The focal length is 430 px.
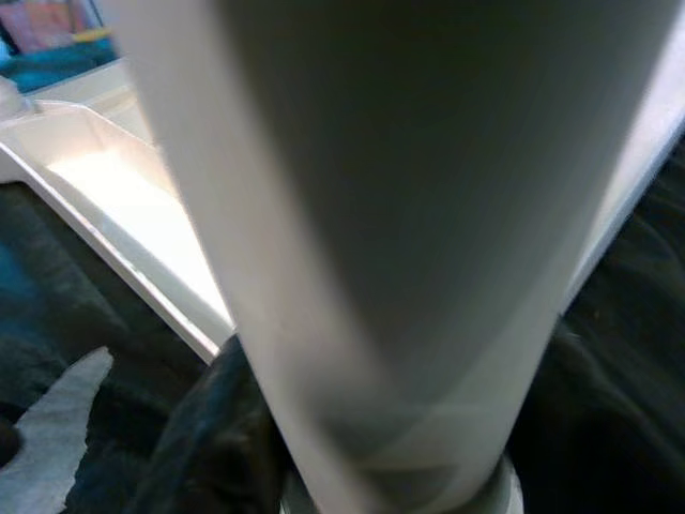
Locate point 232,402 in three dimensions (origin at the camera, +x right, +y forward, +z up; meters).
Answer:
(-0.015, 0.058, -0.020)

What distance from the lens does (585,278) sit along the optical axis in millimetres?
156

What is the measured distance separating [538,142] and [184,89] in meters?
0.037

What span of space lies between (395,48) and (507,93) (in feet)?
0.036

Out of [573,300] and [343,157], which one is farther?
[573,300]

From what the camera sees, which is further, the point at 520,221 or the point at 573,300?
the point at 573,300

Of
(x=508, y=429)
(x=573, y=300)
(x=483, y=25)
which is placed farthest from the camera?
(x=573, y=300)

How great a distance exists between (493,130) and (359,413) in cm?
3.6

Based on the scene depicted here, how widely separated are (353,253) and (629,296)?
0.472ft

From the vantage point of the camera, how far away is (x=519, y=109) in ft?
0.129

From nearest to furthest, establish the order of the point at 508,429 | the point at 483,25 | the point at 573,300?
the point at 483,25 → the point at 508,429 → the point at 573,300

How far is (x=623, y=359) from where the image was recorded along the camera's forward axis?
0.430ft

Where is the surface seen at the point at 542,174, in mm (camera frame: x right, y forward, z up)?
(20, 44, 8)

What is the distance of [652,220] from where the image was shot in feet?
0.595

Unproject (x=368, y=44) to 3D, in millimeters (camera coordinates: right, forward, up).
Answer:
(2, 35, 17)

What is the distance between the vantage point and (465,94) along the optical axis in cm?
3.8

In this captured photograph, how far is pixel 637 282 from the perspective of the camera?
0.510 ft

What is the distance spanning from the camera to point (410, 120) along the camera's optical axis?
0.039 m

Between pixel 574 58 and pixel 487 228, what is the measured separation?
1.7 centimetres

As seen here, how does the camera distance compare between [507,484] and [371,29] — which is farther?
[507,484]

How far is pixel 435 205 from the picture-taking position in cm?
4.4

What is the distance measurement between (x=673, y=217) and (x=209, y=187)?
0.676 feet

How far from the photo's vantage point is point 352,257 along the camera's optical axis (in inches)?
1.88
